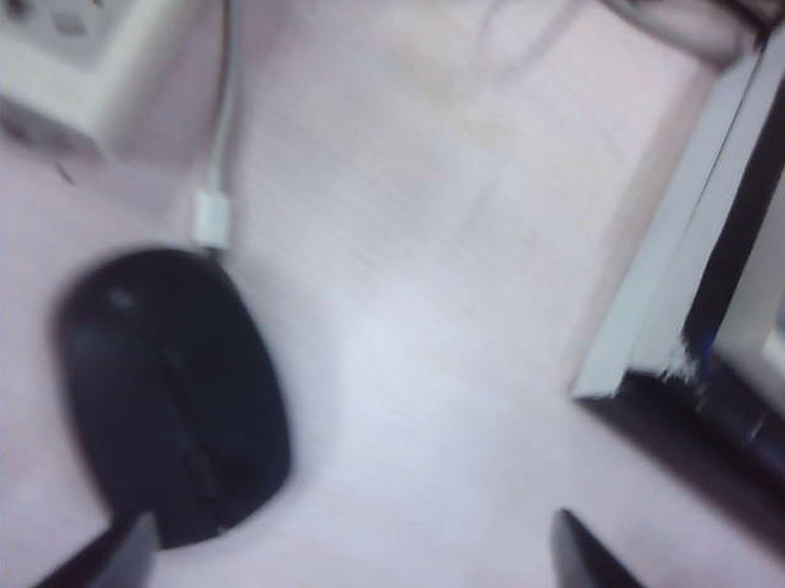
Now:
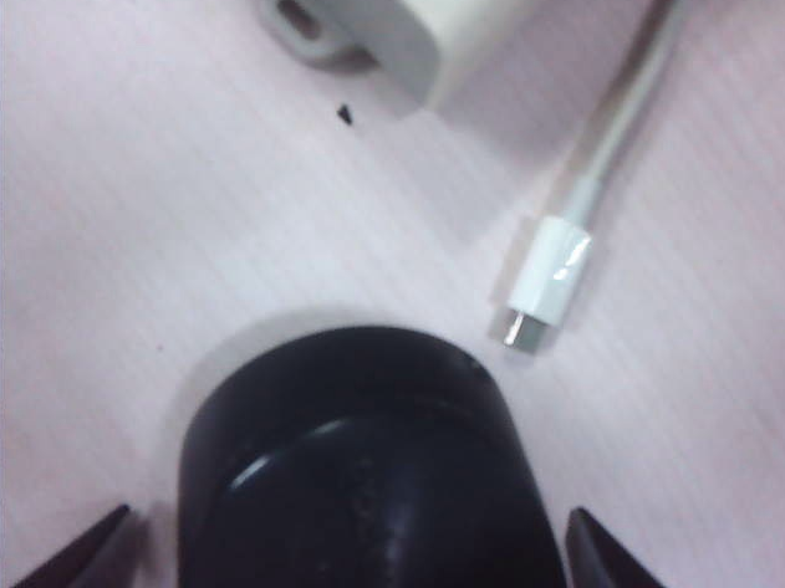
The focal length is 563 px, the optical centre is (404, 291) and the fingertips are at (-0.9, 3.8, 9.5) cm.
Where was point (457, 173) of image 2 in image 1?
[142, 185]
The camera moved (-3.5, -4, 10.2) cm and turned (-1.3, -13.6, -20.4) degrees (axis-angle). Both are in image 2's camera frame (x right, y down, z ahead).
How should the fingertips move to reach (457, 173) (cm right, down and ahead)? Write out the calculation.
Same point in image 1: (142, 185)
Lens distortion: small
With the camera's turn undone = (142, 185) rotated by (1.3, 13.6, 20.4) degrees = (338, 123)
Parallax in x = 338 - 457 = -119 px
Pixels from centre = 338 - 404 = -66 px
Depth = (focal length * move right - pixels from centre * move ahead) / parallax = (563 * (-3.5) - (-66) * 10.2) / (-119) = (-1970.5 - (-673.2)) / (-119) = -1297.3 / (-119) = 10.9 cm
Right of the camera = (x - centre x) * depth / focal length = (457 - 404) * 10.9 / 563 = 1.0 cm
Down from the camera = (y - centre y) * depth / focal length = (173 - 291) * 10.9 / 563 = -2.3 cm
Offset = (right, down, depth) - fingertips = (1.0, -2.3, 10.9) - (-0.9, 3.8, 9.5) = (1.9, -6.1, 1.4) cm
Between the fingers? no
